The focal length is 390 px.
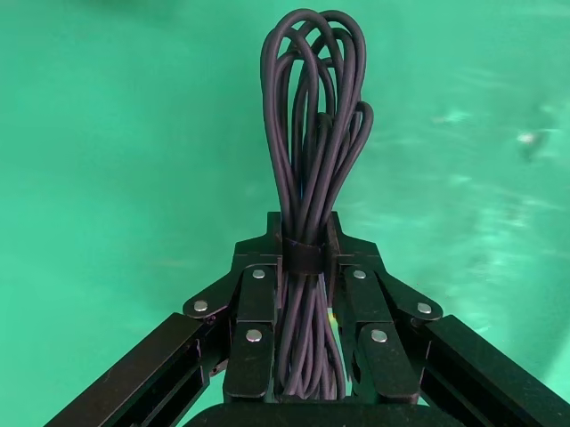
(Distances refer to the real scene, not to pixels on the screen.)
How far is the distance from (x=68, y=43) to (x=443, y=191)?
198mm

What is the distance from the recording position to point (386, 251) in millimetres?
190

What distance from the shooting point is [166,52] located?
18.7cm

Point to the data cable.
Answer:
(316,124)

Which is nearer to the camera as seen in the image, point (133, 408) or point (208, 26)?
point (133, 408)

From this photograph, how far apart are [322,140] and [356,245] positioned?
4.0 cm

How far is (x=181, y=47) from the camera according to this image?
18.5 cm

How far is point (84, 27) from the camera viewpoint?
0.19 meters

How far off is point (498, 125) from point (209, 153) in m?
0.13

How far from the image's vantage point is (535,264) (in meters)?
0.18

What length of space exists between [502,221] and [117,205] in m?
0.19

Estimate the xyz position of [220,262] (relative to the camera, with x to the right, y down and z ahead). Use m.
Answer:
(-0.034, 0.026, 0.203)

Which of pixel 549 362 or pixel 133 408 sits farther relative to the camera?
pixel 549 362

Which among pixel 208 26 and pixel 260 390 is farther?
pixel 208 26

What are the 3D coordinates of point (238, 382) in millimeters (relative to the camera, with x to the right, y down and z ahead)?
(-10, 36, 82)

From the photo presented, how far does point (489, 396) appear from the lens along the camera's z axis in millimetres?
84

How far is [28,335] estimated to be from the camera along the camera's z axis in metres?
0.23

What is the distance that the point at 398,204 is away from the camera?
0.18m
